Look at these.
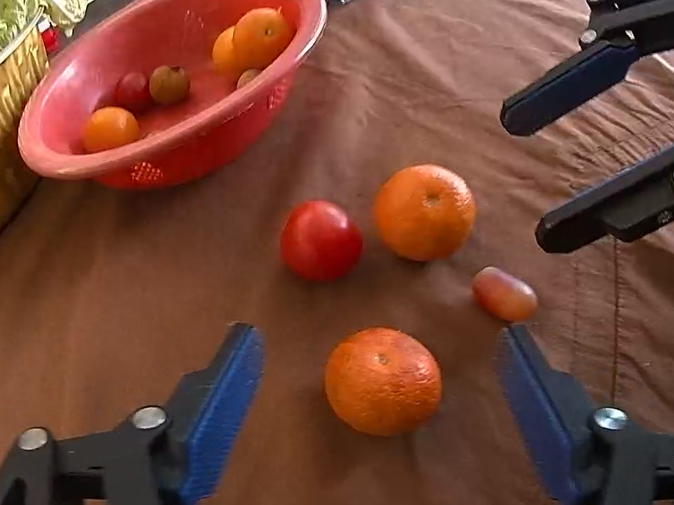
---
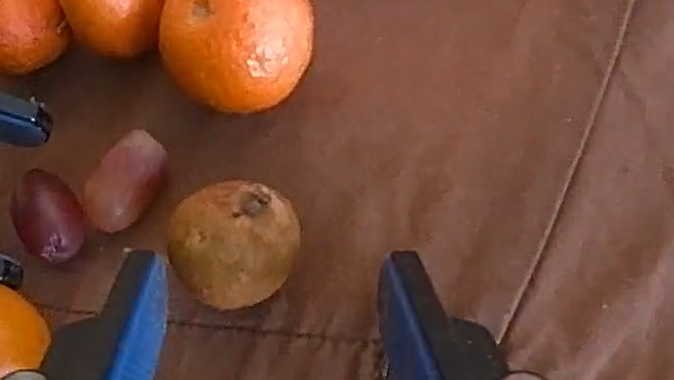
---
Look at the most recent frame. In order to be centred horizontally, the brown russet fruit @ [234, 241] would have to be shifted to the right.
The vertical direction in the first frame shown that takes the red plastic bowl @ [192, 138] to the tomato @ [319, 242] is down.
